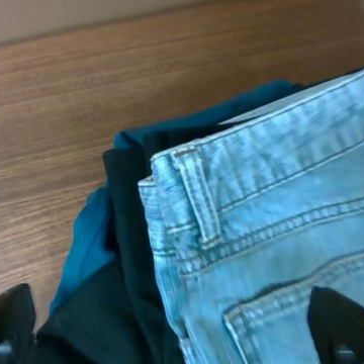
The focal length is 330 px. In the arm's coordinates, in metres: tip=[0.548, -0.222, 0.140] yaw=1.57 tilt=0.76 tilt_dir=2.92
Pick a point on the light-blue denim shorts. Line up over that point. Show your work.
Light-blue denim shorts: pixel (302, 211)
Going straight down, the gripper lands at: (141, 293)
Gap right in the image ≈ 0.087 m
Gap up in the image ≈ 0.045 m
Image right, in the arm's axes = (cos(yaw), sin(yaw)) = (cos(1.57), sin(1.57)) = (0.001, 1.000)
Image up, in the arm's axes = (-sin(yaw), cos(yaw)) = (-1.000, 0.001)
Move = gap right × image right + gap up × image up = 0.087 × (0.001, 1.000) + 0.045 × (-1.000, 0.001) = (-0.045, 0.087) m
New position = tip + move = (0.548, -0.222) + (-0.045, 0.087) = (0.503, -0.135) m
Distance to move = √((-0.045)² + 0.087²) = 0.098 m
Lined up before the move (within 0.02 m)? 0.098 ≥ 0.02, so no
